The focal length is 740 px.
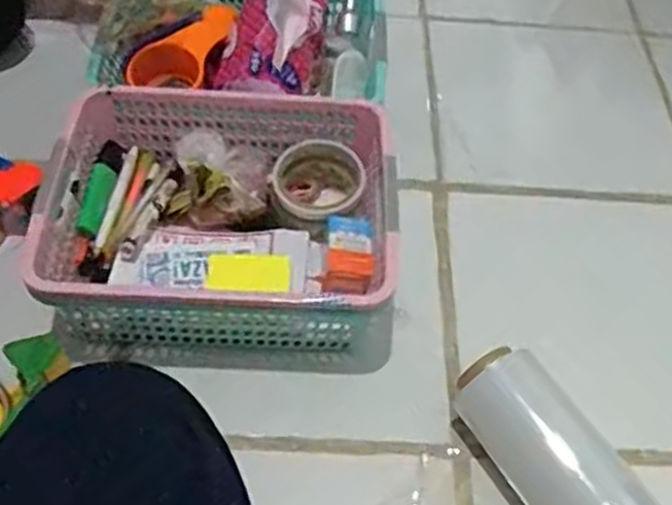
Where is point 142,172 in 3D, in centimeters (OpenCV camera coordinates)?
(-20.2, -8.3, 77.4)

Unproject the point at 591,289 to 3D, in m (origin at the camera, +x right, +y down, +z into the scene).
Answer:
(0.301, 0.043, 0.867)

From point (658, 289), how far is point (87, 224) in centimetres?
63.1

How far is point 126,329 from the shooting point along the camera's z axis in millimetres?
669

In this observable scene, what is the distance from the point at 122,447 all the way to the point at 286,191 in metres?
0.360

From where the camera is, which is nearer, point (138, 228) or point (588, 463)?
point (588, 463)

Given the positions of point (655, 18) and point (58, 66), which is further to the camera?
point (655, 18)

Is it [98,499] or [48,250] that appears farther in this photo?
[48,250]

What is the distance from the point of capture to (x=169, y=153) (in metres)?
0.792

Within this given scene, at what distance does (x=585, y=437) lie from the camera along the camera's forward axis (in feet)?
1.928

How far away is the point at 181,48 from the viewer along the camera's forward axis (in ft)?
2.665

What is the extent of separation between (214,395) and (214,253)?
0.819ft

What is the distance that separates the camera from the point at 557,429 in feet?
1.949

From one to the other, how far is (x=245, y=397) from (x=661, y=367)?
0.491 metres

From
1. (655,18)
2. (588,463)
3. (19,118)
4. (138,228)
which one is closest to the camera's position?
(588,463)

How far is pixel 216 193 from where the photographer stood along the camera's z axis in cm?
73.4

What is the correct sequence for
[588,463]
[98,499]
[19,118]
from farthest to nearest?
1. [19,118]
2. [588,463]
3. [98,499]

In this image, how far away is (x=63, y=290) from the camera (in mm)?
594

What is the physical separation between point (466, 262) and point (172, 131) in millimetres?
362

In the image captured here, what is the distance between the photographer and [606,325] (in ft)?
2.865

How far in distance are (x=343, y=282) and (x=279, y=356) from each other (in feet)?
0.309

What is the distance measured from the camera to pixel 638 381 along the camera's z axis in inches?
34.33

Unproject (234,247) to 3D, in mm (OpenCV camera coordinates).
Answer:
(-98, -4, 714)
